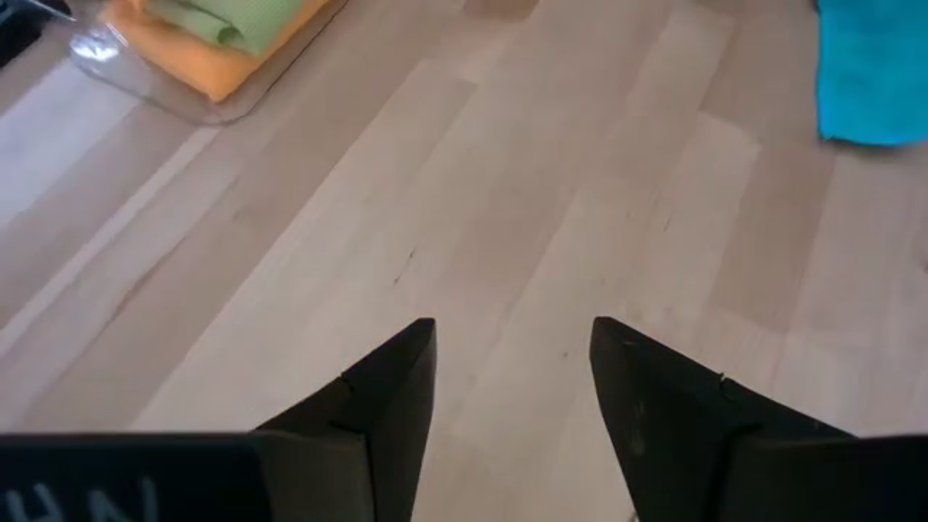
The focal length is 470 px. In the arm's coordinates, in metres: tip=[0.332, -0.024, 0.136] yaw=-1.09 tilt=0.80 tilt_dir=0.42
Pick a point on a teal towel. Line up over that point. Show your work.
Teal towel: pixel (870, 73)
Where the gripper would land: (470, 426)
Offset right in the picture ≈ 0.276 m
Offset up in the picture ≈ 0.231 m
Picture right, in the arm's axes = (cos(yaw), sin(yaw)) = (cos(-1.09), sin(-1.09)) = (0.462, -0.887)
Picture up, in the arm's axes = (-sin(yaw), cos(yaw)) = (0.887, 0.462)
Move = offset right · picture right + offset up · picture up = 0.276 · (0.462, -0.887) + 0.231 · (0.887, 0.462) = (0.332, -0.138) m
Target = tip + move = (0.332, -0.024) + (0.332, -0.138) = (0.664, -0.162) m
Length of the move = √(0.332² + (-0.138)²) = 0.360 m
Already lined up (within 0.02 m)? 0.360 ≥ 0.02, so no
